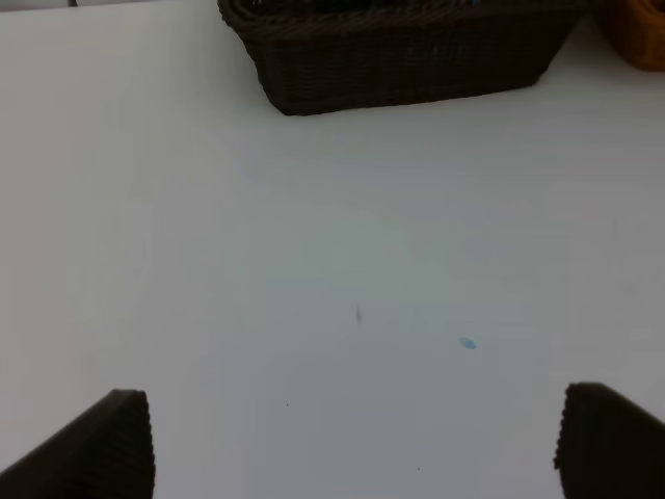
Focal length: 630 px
point (393, 20) depth estimate	18.4 in
deeper of point (259, 121) and point (231, 425)	Point (259, 121)
depth reading for point (68, 440)	3.9 in
